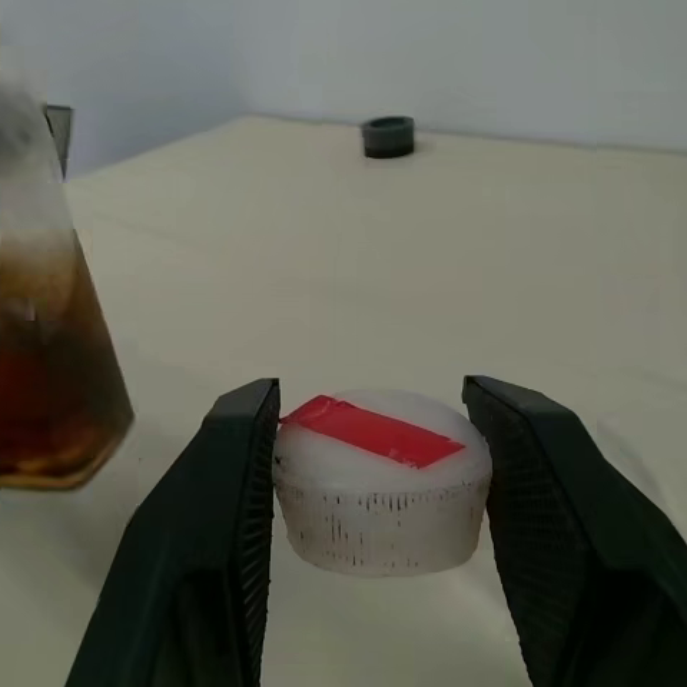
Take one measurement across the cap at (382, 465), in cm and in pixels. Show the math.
Real span ≈ 2.9 cm
Edge pixels: (382, 391), (382, 576)
Span in pixels = 576 - 391 = 185 px
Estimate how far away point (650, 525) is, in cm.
6.2
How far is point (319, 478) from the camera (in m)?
0.080
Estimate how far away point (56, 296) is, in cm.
17.2
